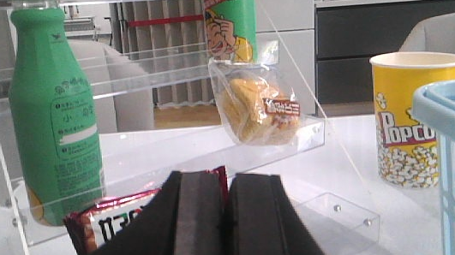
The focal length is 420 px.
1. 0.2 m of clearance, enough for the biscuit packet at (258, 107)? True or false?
true
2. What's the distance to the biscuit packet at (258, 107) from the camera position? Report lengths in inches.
approximately 18.0 in
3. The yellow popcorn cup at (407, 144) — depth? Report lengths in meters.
approximately 0.577 m
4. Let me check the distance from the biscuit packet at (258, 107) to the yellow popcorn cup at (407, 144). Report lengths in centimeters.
approximately 24.9 cm
